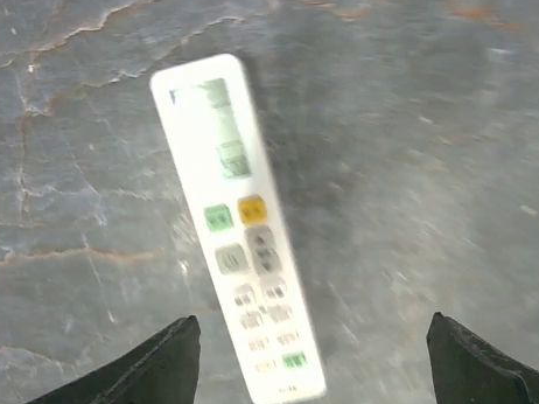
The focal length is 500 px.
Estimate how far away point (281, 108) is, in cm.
21.0
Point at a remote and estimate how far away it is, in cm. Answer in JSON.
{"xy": [202, 96], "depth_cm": 18.9}
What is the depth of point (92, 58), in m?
0.202
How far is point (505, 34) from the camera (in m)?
0.204
